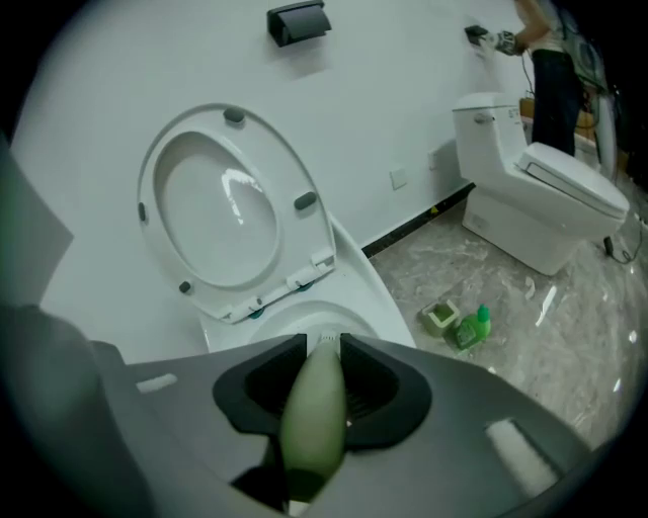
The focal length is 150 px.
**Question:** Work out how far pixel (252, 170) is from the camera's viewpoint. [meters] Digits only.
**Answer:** 0.202

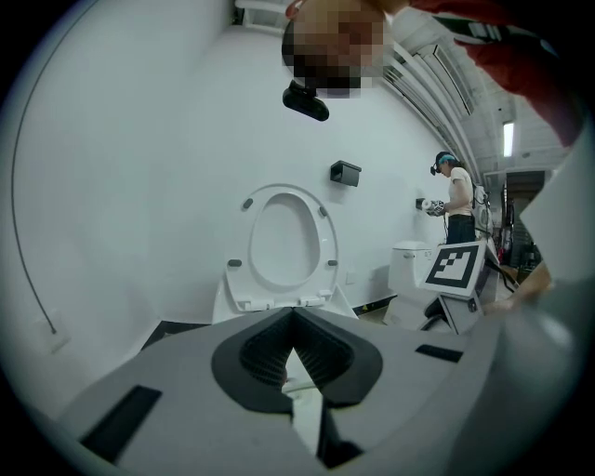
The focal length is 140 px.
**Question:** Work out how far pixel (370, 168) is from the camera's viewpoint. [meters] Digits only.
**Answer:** 0.942

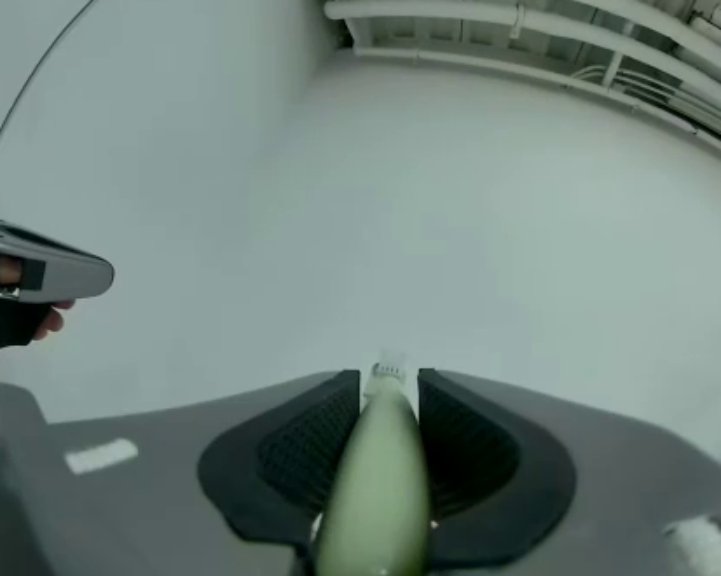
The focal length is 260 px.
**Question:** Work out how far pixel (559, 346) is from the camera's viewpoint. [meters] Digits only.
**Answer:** 0.631

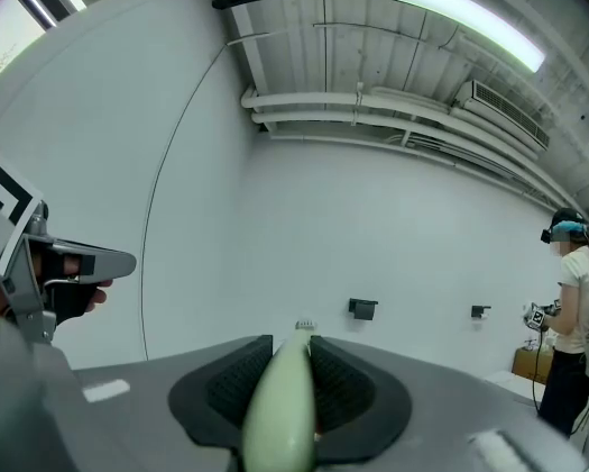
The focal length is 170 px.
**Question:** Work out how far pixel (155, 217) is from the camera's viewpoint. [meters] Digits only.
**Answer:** 0.678

